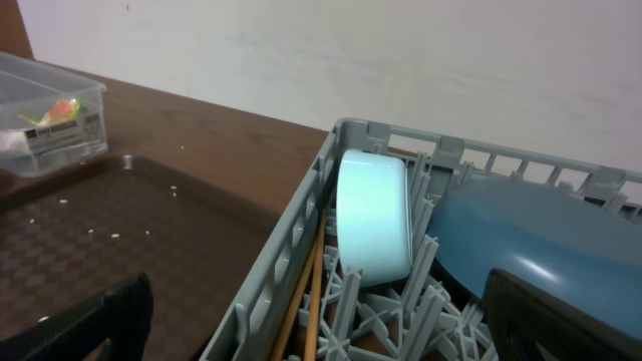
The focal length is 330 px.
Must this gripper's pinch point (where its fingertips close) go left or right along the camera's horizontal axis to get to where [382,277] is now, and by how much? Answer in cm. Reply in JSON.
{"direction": "right", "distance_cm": 4.9}

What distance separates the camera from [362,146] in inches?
17.36

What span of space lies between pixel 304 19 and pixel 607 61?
1.517 feet

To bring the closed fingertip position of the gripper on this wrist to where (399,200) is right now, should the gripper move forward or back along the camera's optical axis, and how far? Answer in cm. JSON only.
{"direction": "forward", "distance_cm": 14.6}

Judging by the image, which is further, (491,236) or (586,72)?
(586,72)

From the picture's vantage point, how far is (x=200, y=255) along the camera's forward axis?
32.6cm

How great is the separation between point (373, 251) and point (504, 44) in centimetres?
43.1

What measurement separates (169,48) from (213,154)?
1.120 ft

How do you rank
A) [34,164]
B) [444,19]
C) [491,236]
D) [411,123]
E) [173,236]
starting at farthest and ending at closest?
[411,123] > [444,19] > [34,164] > [173,236] > [491,236]

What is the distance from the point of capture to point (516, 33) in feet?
1.565

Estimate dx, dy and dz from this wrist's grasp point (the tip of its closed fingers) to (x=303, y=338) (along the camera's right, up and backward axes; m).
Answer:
(-0.011, -0.088, -0.155)

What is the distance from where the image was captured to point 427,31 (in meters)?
0.515

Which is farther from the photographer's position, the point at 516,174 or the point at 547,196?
the point at 516,174

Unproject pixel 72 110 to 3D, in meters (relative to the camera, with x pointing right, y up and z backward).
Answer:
(-0.314, 0.087, -0.414)

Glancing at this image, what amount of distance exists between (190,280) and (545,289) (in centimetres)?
28.1

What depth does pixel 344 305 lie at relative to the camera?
0.728ft

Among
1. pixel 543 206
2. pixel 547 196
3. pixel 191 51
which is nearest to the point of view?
pixel 543 206

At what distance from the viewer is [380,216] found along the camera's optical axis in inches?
9.32

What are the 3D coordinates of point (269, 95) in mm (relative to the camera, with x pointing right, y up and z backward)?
(-99, 169, -662)

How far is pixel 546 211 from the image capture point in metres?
0.279

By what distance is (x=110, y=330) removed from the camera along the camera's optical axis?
0.071 meters

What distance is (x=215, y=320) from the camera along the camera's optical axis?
26.5 cm

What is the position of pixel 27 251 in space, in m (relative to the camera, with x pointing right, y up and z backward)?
(-0.273, -0.068, -0.304)

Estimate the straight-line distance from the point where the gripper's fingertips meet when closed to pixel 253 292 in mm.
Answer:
94

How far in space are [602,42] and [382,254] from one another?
475mm

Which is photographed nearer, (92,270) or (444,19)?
(92,270)

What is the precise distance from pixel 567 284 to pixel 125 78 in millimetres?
899
